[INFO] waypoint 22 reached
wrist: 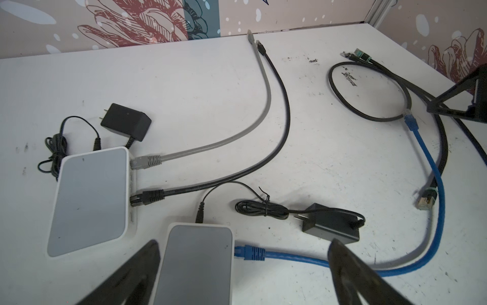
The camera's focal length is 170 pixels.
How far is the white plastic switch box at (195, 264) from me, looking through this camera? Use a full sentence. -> From the viewpoint of this photo, the white plastic switch box at (195, 264) is 16.3 cm away.
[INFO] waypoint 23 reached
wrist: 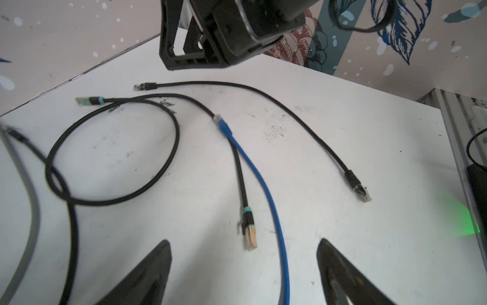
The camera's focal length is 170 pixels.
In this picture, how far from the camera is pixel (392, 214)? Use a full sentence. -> Along the camera's viewing axis, pixel (392, 214) is 22.5 cm out.
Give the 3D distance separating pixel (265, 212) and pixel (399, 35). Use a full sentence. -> The real-world distance between pixel (265, 212) and pixel (399, 35) is approximately 46.5 cm.
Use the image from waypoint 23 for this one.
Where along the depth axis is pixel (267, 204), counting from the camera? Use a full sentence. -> The scene depth at pixel (267, 204) is 22.5 cm.
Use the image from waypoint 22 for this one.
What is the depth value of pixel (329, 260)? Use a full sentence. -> The camera sees pixel (329, 260) at a depth of 9.3 cm.
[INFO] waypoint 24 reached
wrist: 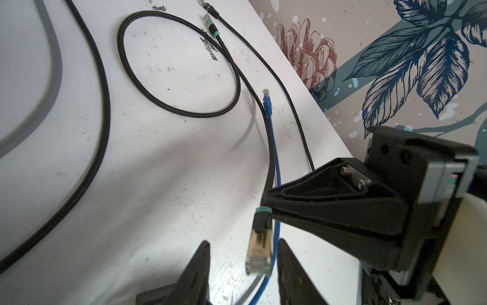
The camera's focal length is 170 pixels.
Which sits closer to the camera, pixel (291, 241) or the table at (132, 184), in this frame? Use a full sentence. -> When pixel (291, 241) and the table at (132, 184) are compared by distance to the camera, the closer is the table at (132, 184).
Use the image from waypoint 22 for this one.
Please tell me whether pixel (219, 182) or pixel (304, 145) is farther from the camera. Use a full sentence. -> In terms of distance to the camera, between pixel (219, 182) and pixel (304, 145) the larger belongs to pixel (304, 145).
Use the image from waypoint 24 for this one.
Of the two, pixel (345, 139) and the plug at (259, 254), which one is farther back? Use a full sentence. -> Looking at pixel (345, 139) and the plug at (259, 254), the one further back is pixel (345, 139).
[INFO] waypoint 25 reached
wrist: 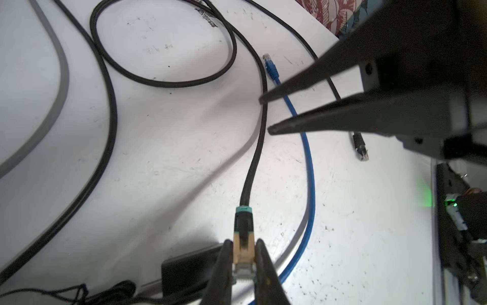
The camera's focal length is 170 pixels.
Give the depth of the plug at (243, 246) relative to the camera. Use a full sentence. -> The photo places the plug at (243, 246) at a depth of 8.6 cm.
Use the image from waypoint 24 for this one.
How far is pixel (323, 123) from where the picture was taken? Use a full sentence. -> Along the camera's viewing axis, pixel (323, 123) is 49.3 cm out.
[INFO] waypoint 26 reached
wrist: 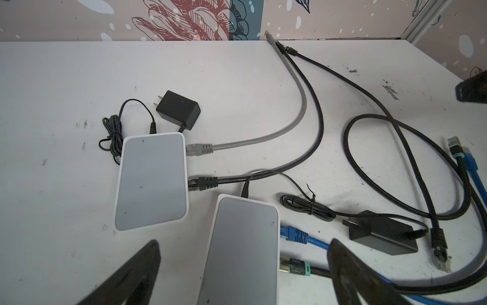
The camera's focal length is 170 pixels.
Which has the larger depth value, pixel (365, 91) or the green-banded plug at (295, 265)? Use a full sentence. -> Of the pair pixel (365, 91) and the green-banded plug at (295, 265), the one farther out is pixel (365, 91).
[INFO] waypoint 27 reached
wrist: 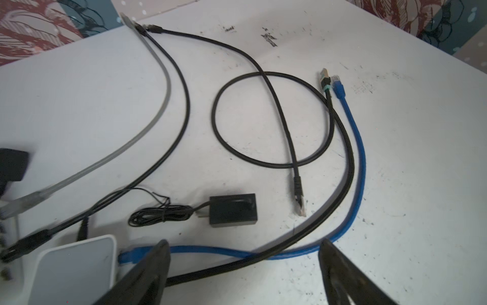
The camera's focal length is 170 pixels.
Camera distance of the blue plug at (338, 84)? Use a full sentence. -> The blue plug at (338, 84) appears at a camera distance of 29.3 cm.
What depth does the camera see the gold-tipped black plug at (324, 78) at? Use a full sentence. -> The z-distance from the camera to the gold-tipped black plug at (324, 78) is 29.0 cm.
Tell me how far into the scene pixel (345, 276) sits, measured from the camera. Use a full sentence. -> In camera coordinates, pixel (345, 276) has a depth of 7.0 cm.
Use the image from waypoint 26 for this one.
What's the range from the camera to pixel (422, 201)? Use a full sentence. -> The depth of pixel (422, 201) is 24.4 cm.
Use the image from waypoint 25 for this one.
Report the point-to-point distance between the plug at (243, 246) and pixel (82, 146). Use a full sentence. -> The actual distance between the plug at (243, 246) and pixel (82, 146) is close to 16.7 cm.
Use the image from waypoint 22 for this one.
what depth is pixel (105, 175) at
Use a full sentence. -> Measured from the camera, pixel (105, 175) is 19.4 cm away.
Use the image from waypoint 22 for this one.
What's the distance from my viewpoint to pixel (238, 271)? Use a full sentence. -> Relative to the camera, pixel (238, 271) sits at a depth of 18.2 cm.
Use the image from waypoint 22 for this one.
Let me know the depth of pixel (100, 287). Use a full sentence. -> From where the picture was taken, pixel (100, 287) is about 6.4 cm away.
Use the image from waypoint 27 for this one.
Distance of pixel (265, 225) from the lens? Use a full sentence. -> Looking through the camera, pixel (265, 225) is about 19.8 cm away.
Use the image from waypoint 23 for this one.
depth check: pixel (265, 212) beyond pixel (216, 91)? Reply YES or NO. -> NO
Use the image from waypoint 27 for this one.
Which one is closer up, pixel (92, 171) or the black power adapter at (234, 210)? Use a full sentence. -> Of the black power adapter at (234, 210) and pixel (92, 171), the one nearer the lens is the black power adapter at (234, 210).
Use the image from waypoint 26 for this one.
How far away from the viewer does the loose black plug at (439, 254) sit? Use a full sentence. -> The loose black plug at (439, 254) sits 19.8 cm from the camera.
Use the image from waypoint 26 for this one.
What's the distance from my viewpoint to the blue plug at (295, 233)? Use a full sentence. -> Along the camera's viewing axis, the blue plug at (295, 233) is 18.4 cm out.
